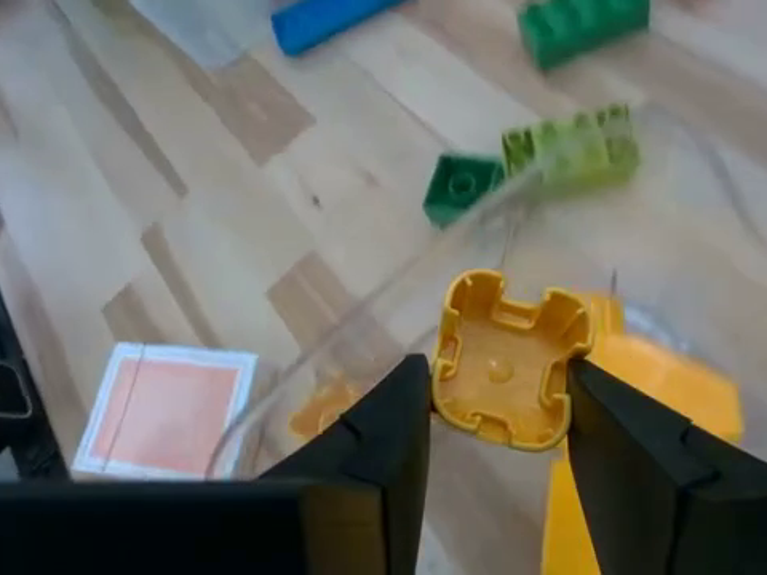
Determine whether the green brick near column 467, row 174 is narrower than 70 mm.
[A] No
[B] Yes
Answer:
B
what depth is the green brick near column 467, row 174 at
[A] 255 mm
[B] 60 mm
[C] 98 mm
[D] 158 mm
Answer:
A
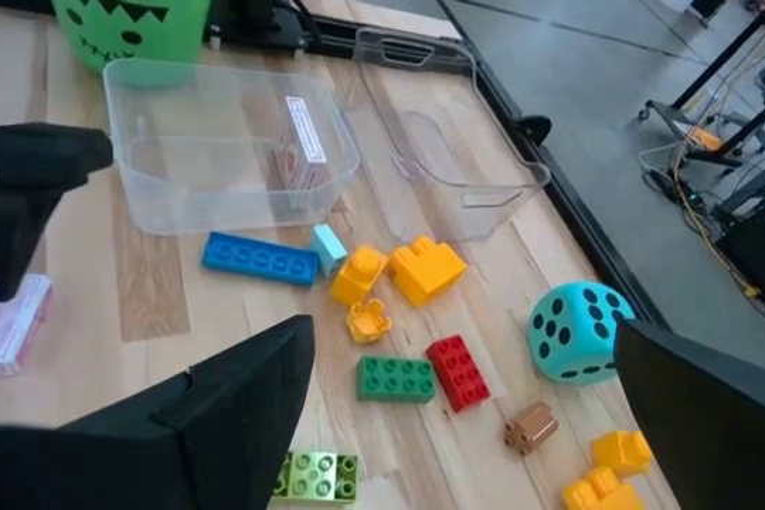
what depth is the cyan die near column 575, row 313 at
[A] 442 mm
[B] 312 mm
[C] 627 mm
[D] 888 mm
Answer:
A
